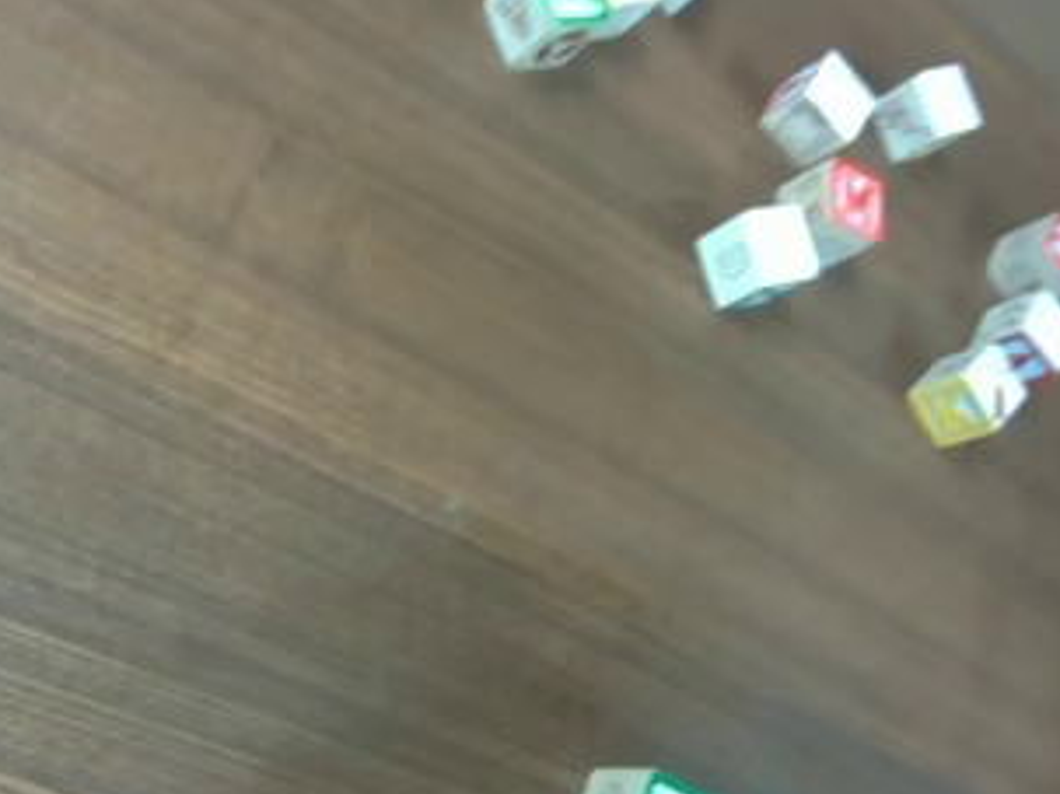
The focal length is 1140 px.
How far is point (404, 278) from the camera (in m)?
0.386
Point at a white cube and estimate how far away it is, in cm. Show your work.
Position in the image: (757, 253)
Endpoints: (703, 273), (809, 238)
Span in the image = sqrt((809 - 703)^2 + (273 - 238)^2) = 112 px
True span: about 4.1 cm
Depth = focal length * true span / span in the image = 1140 * 4.1 / 112 = 41.7 cm
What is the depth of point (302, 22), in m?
0.388
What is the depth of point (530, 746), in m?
0.374
